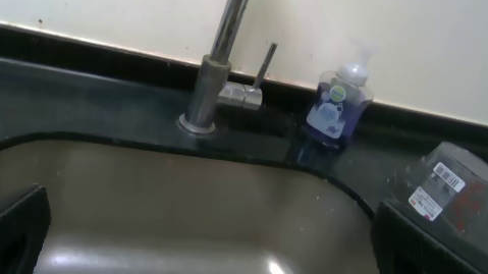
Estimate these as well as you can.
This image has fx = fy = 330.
Which way does the soap bottle @ (340, 106) have to go in the picture to reach the faucet @ (232, 29)? Up or down?
up

in this photo, which way does the soap bottle @ (340, 106) have to slide to end up at the faucet @ (232, 29): right or left?
left

